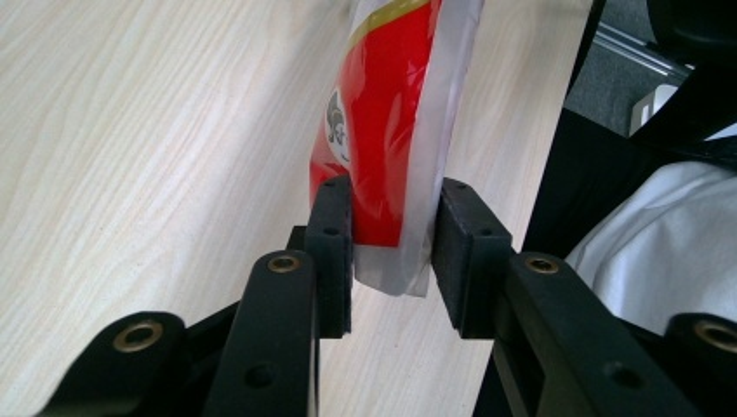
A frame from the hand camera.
(1) Tell me the distance from the viewpoint to the pouch at (391,157).
Solution: 9.5cm.
(2) Point (576,44) is how far from the camera?
Solution: 36.3cm.
(3) Tell me how far into the scene point (487,282) sits, measured from the camera.
Solution: 8.4cm.
(4) In this picture, how far from the camera is point (723,207)?
Solution: 28.0cm.
(5) i need the depth for point (518,277)
Solution: 7.3cm.
(6) How far is point (86,249) from where the picture was taken?
Solution: 25.5cm.
